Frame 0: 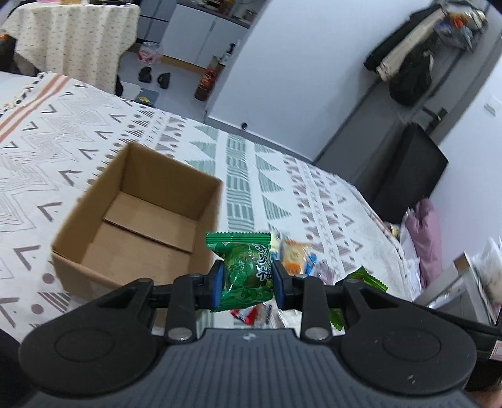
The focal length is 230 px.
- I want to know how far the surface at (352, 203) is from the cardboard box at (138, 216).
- 24.3 inches
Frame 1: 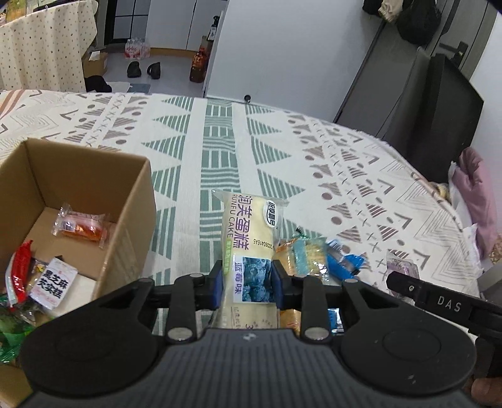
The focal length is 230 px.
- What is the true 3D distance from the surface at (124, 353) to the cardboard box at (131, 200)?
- 4.5 inches
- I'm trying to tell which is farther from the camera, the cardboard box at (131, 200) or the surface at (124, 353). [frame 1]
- the cardboard box at (131, 200)
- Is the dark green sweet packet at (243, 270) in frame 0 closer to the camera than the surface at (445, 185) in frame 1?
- yes
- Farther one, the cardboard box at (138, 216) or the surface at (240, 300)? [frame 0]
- the cardboard box at (138, 216)
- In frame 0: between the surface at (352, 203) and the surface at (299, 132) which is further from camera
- the surface at (299, 132)
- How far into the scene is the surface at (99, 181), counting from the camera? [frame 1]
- 7.2 inches
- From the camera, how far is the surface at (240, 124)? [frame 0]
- 64.1 inches
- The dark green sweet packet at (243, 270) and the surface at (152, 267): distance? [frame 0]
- 8.2 inches
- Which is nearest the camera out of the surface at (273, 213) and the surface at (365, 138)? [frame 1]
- the surface at (273, 213)
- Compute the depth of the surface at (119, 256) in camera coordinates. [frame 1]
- 5.0 inches
